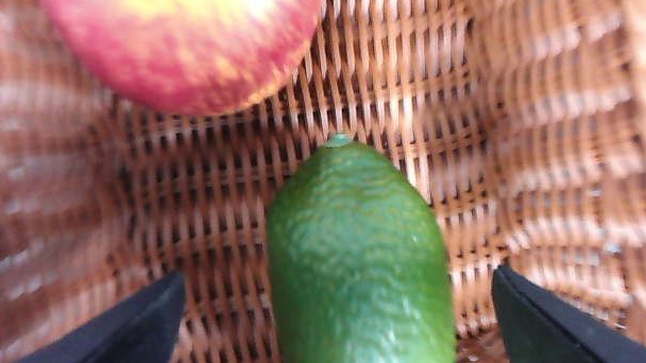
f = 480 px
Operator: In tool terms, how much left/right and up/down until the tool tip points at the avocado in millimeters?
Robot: 4 mm right, then 3 mm up
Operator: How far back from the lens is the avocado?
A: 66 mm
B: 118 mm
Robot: B
